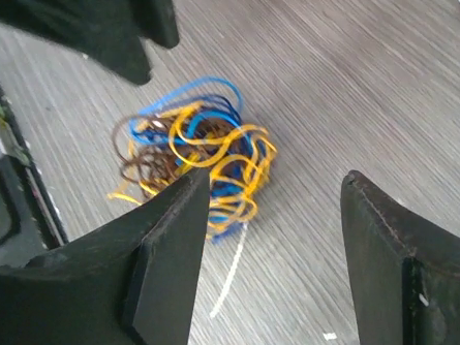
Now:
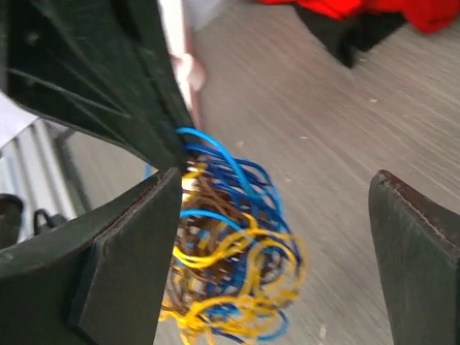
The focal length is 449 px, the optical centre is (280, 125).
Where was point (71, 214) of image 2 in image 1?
out of view
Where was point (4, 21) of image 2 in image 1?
moved
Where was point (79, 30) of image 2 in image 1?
moved
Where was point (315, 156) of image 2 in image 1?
[254, 10]
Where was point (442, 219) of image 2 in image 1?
on the gripper
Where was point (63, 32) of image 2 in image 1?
moved
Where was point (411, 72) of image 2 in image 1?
out of view
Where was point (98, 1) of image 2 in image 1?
moved
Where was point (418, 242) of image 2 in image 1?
on the gripper
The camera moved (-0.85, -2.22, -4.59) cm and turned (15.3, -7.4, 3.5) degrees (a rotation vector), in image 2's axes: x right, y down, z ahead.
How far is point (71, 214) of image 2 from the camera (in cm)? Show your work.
Same point in image 1: out of view, so can't triangulate
Depth: about 49.6 cm
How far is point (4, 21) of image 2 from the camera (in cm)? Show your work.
Same point in image 1: it moved, so can't triangulate
Depth: about 13.7 cm
